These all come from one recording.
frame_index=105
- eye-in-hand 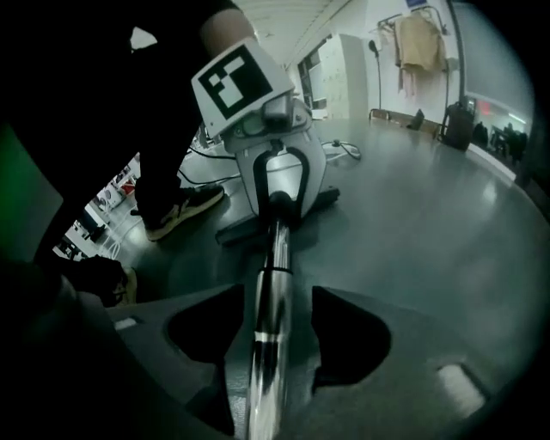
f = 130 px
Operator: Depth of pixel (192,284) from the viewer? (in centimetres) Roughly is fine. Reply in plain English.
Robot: I'd say 22 cm.
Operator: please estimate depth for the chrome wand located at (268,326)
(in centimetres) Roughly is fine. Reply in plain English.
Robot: It's roughly 10 cm from the lens.
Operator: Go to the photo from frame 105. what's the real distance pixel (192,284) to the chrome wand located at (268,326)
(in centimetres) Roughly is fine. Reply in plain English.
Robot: About 21 cm.
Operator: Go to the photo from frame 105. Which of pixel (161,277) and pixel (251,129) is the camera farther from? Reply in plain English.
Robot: Looks like pixel (161,277).
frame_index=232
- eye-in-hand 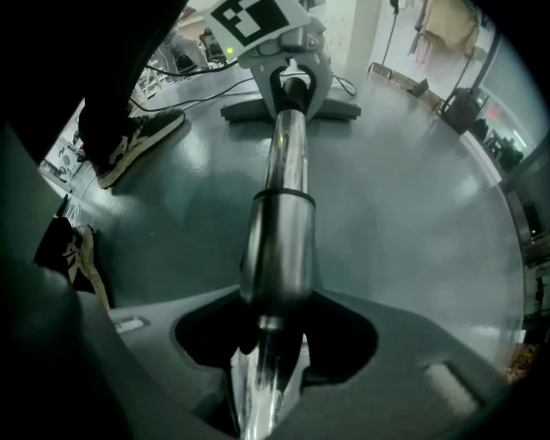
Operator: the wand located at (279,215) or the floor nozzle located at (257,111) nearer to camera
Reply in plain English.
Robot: The wand, it seems.
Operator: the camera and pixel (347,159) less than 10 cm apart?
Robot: No
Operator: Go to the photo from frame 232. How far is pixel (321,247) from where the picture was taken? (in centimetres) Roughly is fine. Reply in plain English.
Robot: 13 cm from the camera.
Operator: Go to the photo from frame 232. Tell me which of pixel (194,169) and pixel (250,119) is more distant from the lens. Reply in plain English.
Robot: Pixel (250,119) is the farther one.
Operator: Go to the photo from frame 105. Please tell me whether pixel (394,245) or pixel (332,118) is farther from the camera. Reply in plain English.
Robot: Pixel (332,118) is the farther one.
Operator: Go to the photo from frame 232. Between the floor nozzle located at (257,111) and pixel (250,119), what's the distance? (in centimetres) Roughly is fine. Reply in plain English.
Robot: About 3 cm, straight-line.
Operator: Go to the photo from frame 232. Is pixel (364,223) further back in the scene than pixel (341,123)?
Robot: No
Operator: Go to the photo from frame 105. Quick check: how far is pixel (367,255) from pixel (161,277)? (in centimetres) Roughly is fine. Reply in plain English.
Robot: 45 cm
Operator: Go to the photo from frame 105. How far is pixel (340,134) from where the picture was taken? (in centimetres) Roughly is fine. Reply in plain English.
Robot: 76 cm or so.
